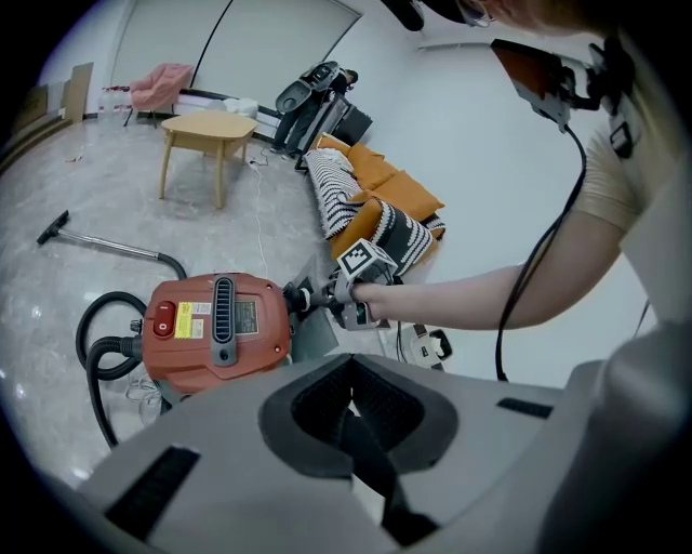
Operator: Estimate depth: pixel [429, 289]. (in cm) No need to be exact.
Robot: 23 cm
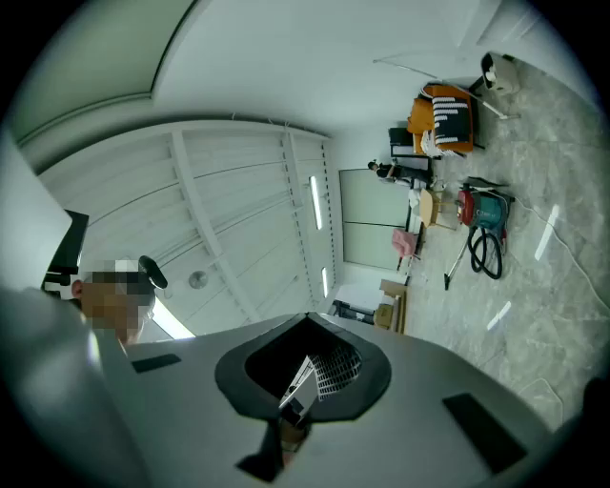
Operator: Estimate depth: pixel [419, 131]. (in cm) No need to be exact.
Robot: 169 cm
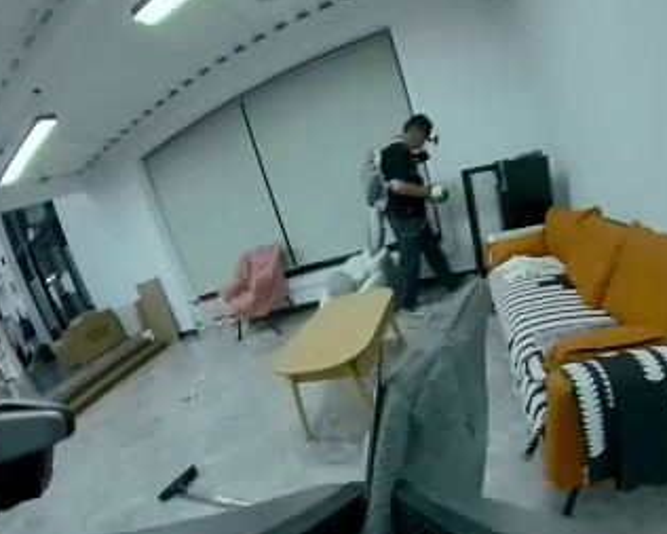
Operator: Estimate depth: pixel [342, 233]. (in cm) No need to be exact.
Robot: 361 cm
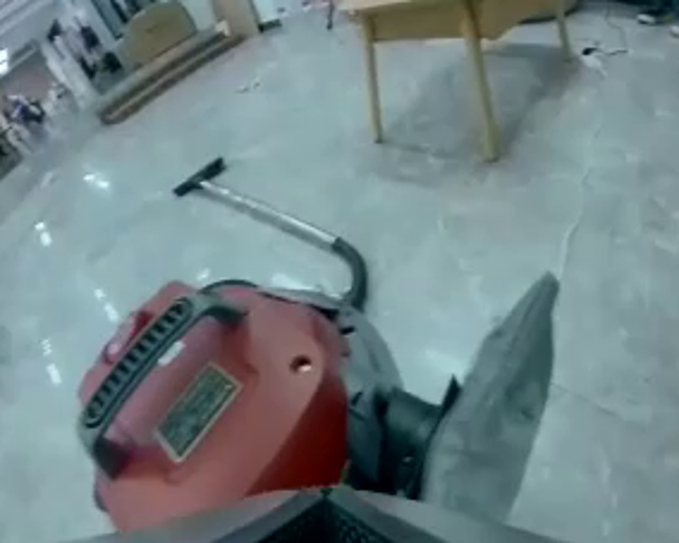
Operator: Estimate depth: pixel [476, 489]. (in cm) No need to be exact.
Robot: 17 cm
